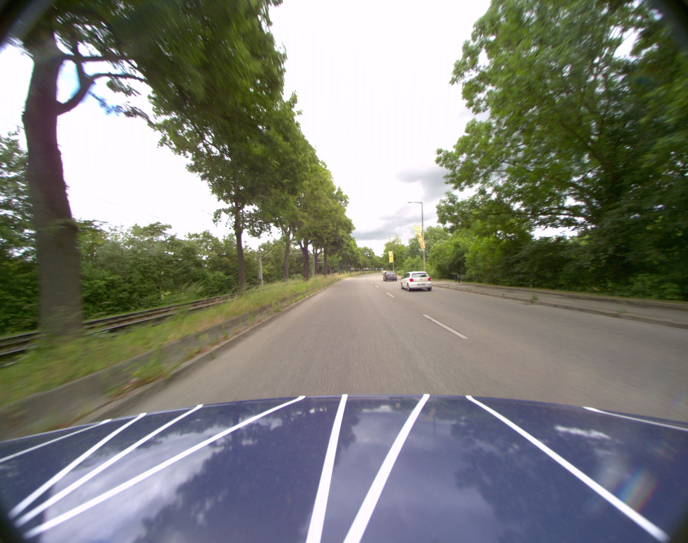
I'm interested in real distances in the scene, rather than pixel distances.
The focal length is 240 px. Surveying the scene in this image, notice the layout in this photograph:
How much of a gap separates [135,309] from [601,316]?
2753cm

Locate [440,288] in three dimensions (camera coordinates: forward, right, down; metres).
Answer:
(19.11, 7.51, 1.12)

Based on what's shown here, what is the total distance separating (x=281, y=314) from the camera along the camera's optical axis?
29.9 feet

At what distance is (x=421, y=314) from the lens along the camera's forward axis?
339 inches

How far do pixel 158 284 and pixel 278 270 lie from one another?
115 ft

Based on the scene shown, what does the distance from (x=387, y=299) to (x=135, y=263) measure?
20.1 metres

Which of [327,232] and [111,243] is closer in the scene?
[111,243]

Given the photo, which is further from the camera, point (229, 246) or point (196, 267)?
point (229, 246)

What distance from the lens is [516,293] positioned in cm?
1300

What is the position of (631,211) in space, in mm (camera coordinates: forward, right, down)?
(9554, 11296, -2462)

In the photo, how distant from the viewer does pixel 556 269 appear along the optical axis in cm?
1319

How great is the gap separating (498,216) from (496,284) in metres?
6.25

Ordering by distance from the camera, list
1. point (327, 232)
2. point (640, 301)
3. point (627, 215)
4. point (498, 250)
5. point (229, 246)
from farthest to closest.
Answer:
point (229, 246)
point (327, 232)
point (498, 250)
point (627, 215)
point (640, 301)

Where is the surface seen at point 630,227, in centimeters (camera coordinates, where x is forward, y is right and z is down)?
(1020, 1204, -197)

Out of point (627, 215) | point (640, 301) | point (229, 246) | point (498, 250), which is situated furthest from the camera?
point (229, 246)

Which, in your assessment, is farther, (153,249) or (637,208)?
(153,249)

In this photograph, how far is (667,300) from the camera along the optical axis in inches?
356

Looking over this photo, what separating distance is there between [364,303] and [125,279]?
19.0 meters

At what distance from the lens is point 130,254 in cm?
1886

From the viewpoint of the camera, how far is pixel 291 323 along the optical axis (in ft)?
26.3

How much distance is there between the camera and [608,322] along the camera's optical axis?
663cm

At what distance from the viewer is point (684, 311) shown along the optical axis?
7.11m

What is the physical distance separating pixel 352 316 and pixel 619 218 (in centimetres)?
1191
